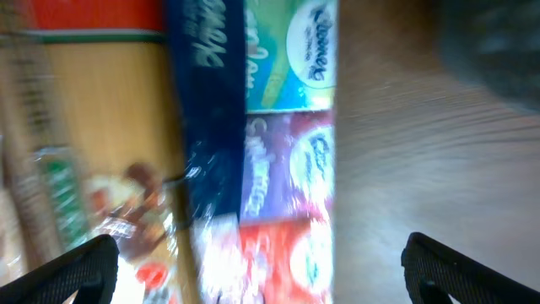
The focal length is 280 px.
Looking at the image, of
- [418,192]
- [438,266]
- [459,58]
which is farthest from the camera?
[418,192]

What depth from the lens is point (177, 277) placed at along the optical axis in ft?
0.547

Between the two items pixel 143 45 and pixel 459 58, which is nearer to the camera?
pixel 143 45

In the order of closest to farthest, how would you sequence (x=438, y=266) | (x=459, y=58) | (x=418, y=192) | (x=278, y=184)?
(x=438, y=266) → (x=278, y=184) → (x=459, y=58) → (x=418, y=192)

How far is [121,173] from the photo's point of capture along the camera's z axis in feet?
0.469

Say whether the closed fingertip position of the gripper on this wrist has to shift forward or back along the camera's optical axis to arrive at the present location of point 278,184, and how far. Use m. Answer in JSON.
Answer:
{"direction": "forward", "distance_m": 0.039}

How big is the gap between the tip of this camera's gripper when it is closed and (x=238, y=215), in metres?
0.045

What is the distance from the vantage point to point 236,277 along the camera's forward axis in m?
0.148

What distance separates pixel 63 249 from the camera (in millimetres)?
153

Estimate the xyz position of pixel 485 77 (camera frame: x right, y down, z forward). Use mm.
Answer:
(151, -53, 192)

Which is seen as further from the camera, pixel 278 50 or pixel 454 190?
pixel 454 190

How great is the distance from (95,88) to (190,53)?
0.178ft

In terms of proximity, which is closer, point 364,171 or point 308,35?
point 308,35

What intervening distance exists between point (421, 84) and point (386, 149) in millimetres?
52

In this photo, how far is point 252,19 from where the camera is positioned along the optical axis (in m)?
0.111

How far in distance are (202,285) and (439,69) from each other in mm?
209

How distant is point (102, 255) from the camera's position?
75 mm

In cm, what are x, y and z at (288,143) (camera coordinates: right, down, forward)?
(0.8, -0.4, 12.9)

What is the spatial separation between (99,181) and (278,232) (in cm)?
9.8

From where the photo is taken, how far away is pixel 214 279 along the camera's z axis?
5.86 inches

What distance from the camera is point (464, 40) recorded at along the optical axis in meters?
0.182

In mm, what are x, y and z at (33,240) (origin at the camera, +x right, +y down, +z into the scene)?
(-154, 57, 175)

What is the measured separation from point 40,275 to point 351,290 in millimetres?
227

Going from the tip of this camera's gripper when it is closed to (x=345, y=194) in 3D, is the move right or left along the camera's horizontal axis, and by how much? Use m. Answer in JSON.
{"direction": "right", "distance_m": 0.056}

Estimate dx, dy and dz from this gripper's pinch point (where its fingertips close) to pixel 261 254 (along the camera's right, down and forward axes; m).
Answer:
(-0.004, 0.020, 0.050)

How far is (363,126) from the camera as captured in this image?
0.194 meters

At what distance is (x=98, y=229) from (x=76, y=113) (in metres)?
0.064
